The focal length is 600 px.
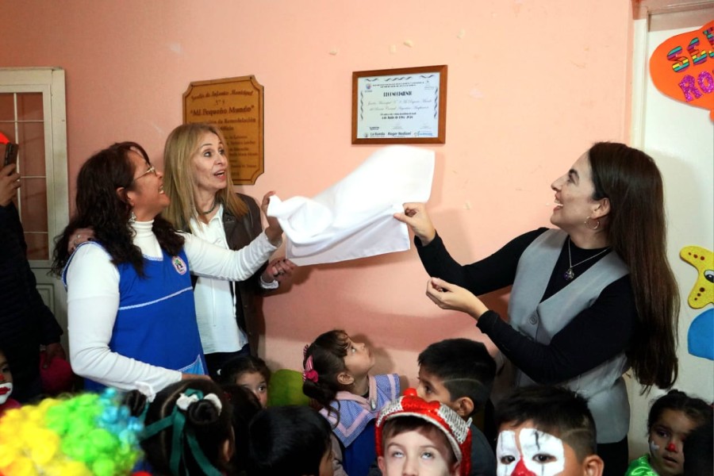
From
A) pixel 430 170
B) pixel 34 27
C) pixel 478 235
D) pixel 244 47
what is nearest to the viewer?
pixel 430 170

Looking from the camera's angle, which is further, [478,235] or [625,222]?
[478,235]

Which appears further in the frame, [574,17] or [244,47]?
[244,47]

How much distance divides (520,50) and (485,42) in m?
0.14

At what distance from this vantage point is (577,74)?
2092 mm

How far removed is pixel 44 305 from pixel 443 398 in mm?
1789

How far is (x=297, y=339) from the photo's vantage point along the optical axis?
2.79m

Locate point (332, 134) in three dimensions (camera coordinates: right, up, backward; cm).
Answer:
(-11, 45, -259)

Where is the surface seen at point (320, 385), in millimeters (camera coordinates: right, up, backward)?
(-131, -534, -2172)

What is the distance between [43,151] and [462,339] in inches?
103

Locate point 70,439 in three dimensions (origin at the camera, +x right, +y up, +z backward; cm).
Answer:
(-55, -38, -114)

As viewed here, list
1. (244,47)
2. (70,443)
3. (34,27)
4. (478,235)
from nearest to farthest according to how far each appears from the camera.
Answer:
(70,443) < (478,235) < (244,47) < (34,27)

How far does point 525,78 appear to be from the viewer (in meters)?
2.18

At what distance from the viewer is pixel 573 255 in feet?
5.75

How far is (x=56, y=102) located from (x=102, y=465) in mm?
2609

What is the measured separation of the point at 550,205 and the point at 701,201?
1.66 ft

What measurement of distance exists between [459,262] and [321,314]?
28.1 inches

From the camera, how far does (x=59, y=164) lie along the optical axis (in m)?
3.21

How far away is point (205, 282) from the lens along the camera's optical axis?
92.3 inches

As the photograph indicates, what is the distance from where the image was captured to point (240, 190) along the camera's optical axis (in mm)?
2834

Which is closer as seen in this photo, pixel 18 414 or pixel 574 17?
pixel 18 414

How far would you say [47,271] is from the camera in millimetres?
3330

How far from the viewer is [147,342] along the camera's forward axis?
186cm
